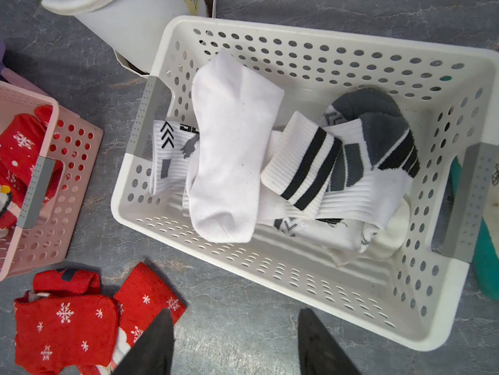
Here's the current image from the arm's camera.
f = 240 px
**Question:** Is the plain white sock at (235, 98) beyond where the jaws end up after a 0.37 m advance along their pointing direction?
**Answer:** Nope

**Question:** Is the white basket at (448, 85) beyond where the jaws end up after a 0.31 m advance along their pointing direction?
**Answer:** Nope

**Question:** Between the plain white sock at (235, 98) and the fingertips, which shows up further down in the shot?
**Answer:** The fingertips

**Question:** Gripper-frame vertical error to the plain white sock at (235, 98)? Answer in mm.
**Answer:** 57 mm up

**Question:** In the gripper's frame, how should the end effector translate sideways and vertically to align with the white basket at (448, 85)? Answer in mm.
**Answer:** 184 mm right; 70 mm up

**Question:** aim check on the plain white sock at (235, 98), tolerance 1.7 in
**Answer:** Nope

